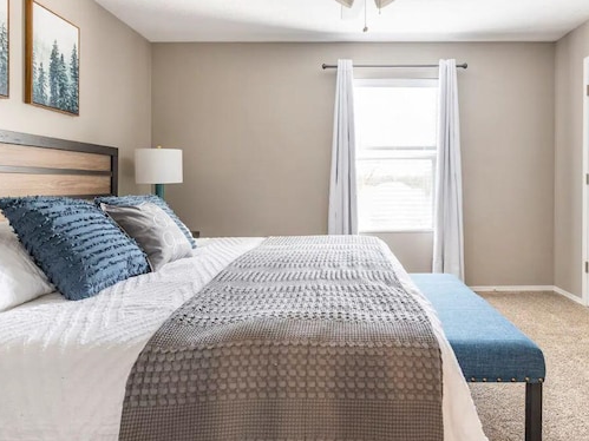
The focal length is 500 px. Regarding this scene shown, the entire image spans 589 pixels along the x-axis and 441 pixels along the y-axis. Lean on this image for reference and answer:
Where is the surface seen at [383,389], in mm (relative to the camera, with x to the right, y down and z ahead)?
(210, 402, 1204)

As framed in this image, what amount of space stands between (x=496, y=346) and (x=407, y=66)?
3636 mm

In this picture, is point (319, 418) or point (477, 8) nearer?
point (319, 418)

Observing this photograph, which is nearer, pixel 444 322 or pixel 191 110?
pixel 444 322

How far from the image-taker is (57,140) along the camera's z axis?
305 cm

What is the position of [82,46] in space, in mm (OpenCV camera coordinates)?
(-1519, -1245, 3559)

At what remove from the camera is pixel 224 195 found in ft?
15.9

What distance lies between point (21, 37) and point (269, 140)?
2.39m

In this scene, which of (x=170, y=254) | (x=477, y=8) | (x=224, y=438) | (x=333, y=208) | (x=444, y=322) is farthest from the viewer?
(x=333, y=208)

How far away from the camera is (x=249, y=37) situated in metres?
4.62

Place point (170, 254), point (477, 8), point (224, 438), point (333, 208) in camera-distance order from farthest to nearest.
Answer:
1. point (333, 208)
2. point (477, 8)
3. point (170, 254)
4. point (224, 438)

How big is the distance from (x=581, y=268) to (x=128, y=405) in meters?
4.34

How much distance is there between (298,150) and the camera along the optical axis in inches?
190

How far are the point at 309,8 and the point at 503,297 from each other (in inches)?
120

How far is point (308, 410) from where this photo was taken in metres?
1.18

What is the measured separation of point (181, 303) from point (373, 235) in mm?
3445

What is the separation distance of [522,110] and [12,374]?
4.83 m

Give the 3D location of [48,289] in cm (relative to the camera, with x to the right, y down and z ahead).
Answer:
(-90, 25, 183)

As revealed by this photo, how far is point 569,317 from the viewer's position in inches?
155

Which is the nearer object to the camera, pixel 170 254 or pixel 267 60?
pixel 170 254

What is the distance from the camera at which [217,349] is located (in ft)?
4.08

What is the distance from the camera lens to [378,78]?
481 centimetres

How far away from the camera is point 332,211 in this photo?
4715 mm
